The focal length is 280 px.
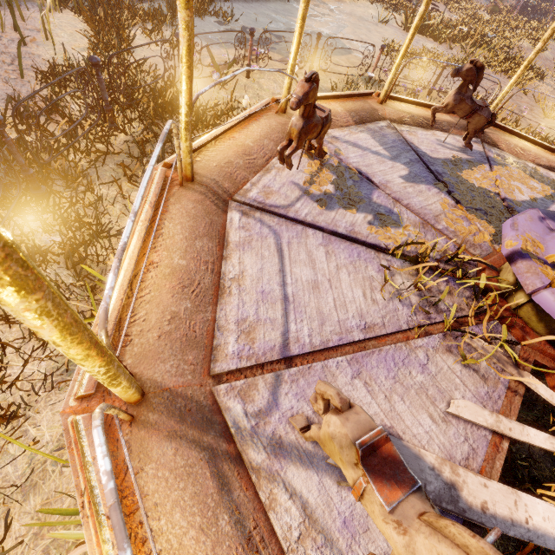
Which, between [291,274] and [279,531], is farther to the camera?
[291,274]

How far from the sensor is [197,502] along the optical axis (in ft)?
4.46

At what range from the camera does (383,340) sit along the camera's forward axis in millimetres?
2221

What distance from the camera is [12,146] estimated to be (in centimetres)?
339

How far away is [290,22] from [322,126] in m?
11.6

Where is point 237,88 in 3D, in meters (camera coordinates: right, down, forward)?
(-1.00, -4.66, 6.86)

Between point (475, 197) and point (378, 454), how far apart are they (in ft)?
12.5

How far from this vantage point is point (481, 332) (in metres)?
2.43

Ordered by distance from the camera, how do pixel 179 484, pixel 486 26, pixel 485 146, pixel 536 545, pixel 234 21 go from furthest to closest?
1. pixel 486 26
2. pixel 234 21
3. pixel 485 146
4. pixel 536 545
5. pixel 179 484

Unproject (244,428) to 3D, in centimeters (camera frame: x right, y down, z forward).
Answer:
(-19, 89, 162)

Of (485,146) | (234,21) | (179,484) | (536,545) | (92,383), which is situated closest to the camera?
(179,484)

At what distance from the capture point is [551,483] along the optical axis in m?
2.60

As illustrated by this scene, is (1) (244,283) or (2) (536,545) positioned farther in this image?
(2) (536,545)

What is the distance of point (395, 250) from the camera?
269 centimetres

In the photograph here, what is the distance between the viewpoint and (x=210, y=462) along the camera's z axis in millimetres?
1490

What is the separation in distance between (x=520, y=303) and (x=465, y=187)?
1917 millimetres

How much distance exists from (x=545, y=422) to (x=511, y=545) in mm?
1339

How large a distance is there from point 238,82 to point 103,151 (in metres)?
4.05

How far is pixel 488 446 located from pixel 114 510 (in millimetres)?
2287

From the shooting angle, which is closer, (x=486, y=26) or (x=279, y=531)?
(x=279, y=531)

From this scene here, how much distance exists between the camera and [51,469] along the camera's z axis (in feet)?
8.66

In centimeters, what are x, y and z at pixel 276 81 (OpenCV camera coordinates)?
(-4, -529, 747)

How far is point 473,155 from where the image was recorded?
14.2 feet
